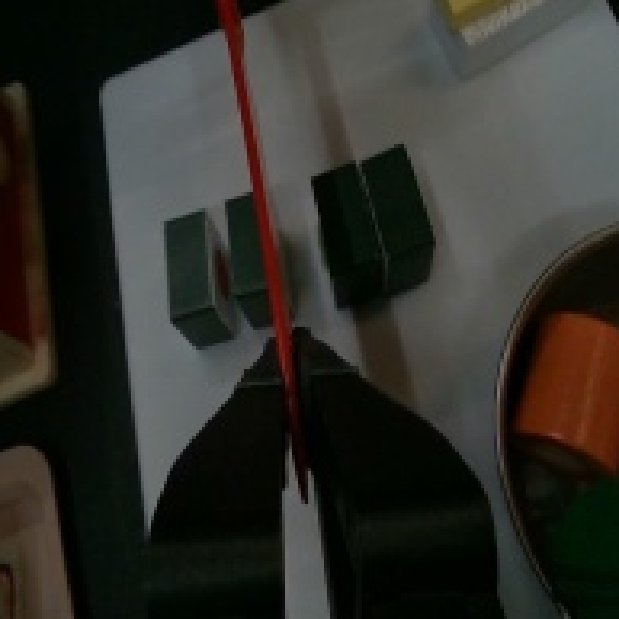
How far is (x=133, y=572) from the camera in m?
0.221

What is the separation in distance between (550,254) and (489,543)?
0.587 feet

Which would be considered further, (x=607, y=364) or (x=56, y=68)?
(x=56, y=68)

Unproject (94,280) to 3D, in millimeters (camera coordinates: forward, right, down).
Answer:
(249, -109, -11)

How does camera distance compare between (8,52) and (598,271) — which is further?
(8,52)

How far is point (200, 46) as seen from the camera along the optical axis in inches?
10.45

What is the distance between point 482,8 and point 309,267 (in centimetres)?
11.6

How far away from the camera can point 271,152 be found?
0.250 m

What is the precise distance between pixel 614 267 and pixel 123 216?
0.218 metres

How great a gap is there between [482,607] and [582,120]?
216 millimetres

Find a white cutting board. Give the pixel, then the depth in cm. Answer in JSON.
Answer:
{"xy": [450, 117], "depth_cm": 24.3}

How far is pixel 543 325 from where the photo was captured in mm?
196

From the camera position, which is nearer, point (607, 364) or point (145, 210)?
point (607, 364)

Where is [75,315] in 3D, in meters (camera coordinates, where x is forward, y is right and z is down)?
(0.247, -0.118, 0.002)

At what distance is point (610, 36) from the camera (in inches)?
9.53

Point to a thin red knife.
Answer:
[229,14]

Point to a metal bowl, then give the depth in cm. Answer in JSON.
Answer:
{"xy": [527, 325], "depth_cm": 18.5}

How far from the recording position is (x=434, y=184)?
0.238 m

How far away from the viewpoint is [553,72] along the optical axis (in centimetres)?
24.2

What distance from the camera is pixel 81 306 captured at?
247 millimetres

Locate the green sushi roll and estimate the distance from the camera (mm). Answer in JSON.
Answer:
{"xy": [344, 235], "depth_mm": 198}
